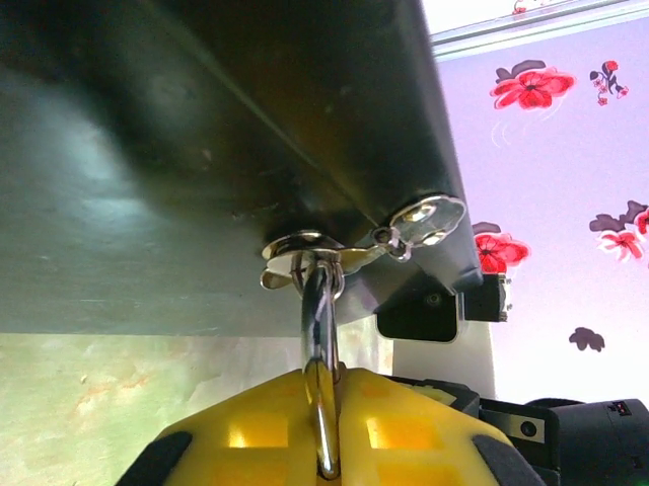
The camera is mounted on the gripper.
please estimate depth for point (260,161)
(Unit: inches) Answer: 2.4 inches
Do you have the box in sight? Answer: Yes
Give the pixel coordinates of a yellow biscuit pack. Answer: This photo doesn't show any yellow biscuit pack.
